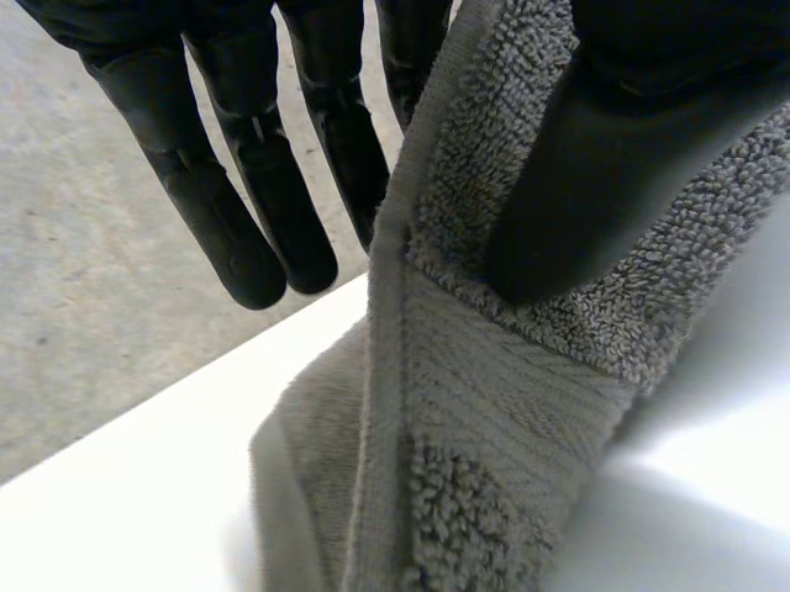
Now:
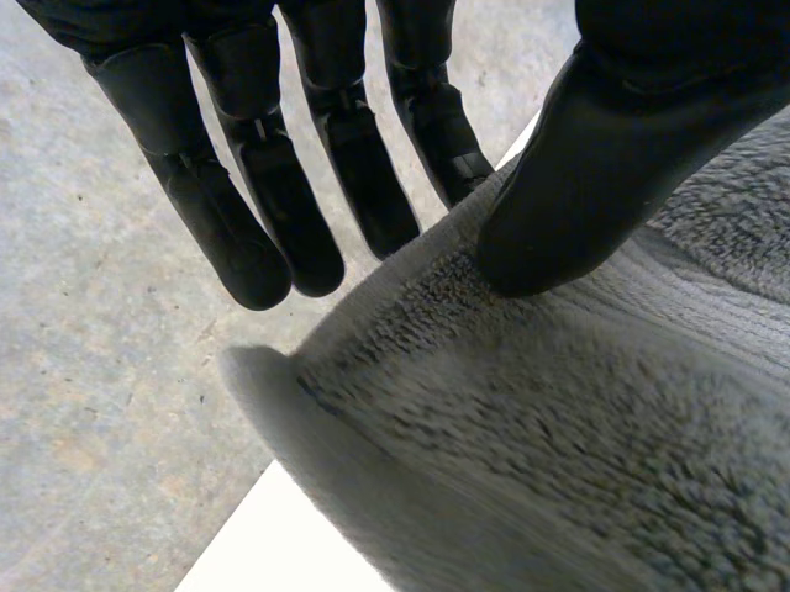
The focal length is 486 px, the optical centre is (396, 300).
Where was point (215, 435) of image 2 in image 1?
[41, 383]
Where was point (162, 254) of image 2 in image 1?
[58, 182]
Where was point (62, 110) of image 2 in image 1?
[3, 4]
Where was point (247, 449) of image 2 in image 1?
[72, 409]
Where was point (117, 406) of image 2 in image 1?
out of view
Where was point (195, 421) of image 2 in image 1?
[25, 361]
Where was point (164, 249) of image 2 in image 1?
[63, 178]
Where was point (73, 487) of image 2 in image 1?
out of view
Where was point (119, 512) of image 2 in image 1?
out of view
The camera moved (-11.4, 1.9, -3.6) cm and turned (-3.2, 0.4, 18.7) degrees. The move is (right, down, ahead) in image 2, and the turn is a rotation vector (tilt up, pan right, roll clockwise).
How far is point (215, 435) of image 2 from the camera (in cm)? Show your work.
Same point in image 1: (41, 383)
Lens distortion: small
Corrected for the turn = (41, 383) rotated by (3.2, -0.4, -18.7) degrees = (82, 465)
Disparity in x = 82 − 215 = -133 px
Pixels from centre = 82 − 396 = -314 px
Depth = (focal length × move right − pixels from centre × move ahead) ÷ disparity = (486 × (-11.4) − (-314) × (-3.6)) ÷ (-133) = (-5540.4 − 1130.4) ÷ (-133) = -6670.8 ÷ (-133) = 50.2 cm
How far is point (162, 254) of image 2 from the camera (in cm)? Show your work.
Same point in image 1: (58, 182)
Lens distortion: small
Corrected for the turn = (58, 182) rotated by (3.2, -0.4, -18.7) degrees = (25, 270)
Disparity in x = 25 − 162 = -137 px
Pixels from centre = 25 − 396 = -371 px
Depth = (focal length × move right − pixels from centre × move ahead) ÷ disparity = (486 × (-11.4) − (-371) × (-3.6)) ÷ (-137) = (-5540.4 − 1335.6) ÷ (-137) = -6876 ÷ (-137) = 50.2 cm
